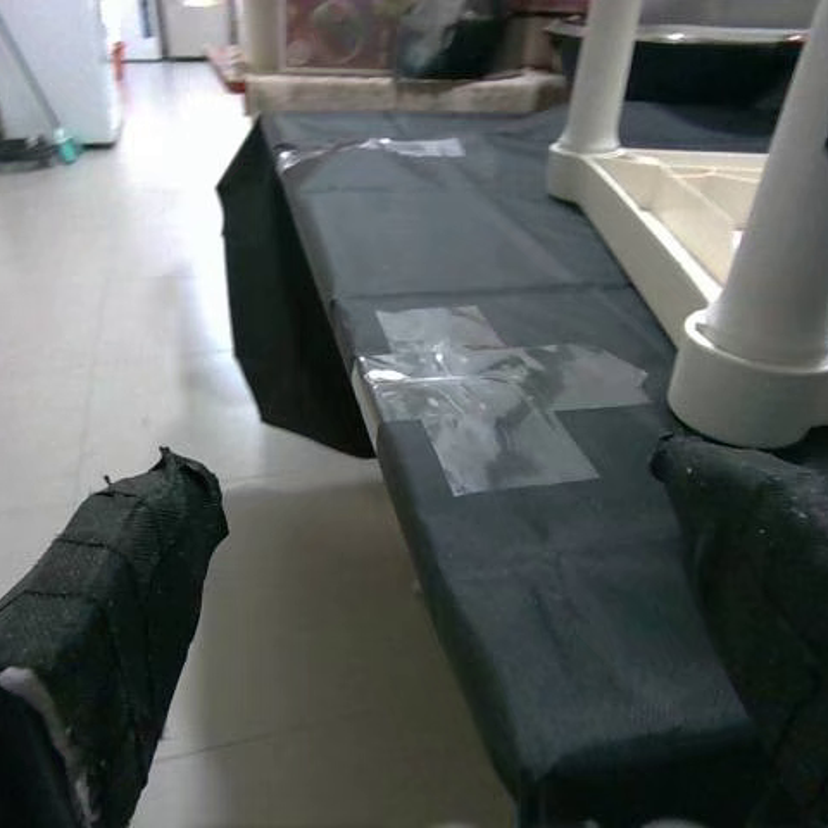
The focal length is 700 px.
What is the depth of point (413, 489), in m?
0.246
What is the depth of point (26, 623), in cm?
6.3
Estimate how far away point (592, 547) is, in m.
0.219
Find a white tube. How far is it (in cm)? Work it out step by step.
Pixel: (599, 85)
Edge pixels: (576, 71), (627, 80)
Apparent size = sqrt((627 - 576)^2 + (80 - 71)^2) = 52 px
Actual size: about 3.9 cm
Depth = focal length * actual size / apparent size = 700 * 3.9 / 52 = 52.5 cm
